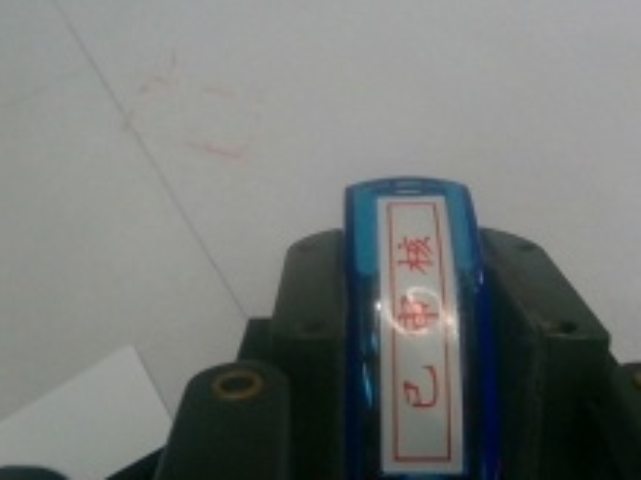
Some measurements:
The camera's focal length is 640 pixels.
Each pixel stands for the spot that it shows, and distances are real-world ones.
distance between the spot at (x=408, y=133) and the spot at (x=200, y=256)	7.5 cm.
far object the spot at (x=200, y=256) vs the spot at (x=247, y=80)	The spot at (x=247, y=80).
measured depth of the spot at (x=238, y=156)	20.3 cm.
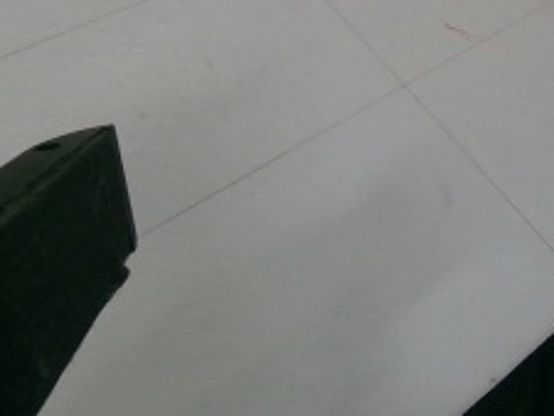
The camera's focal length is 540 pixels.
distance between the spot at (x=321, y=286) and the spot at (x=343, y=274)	0.9 cm.
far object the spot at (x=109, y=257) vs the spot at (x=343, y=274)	The spot at (x=343, y=274).
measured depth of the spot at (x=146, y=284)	17.9 cm.
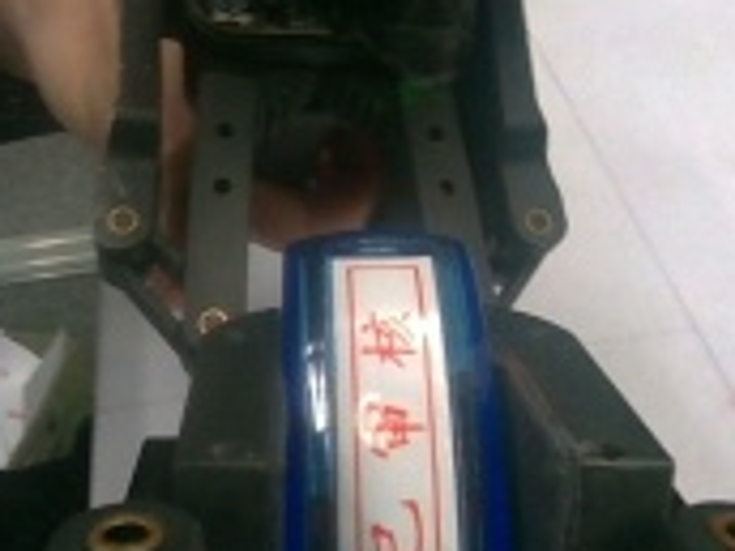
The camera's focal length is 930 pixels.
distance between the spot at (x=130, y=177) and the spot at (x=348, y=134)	5.4 cm.
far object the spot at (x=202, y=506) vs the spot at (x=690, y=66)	The spot at (x=690, y=66).
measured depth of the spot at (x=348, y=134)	20.0 cm.
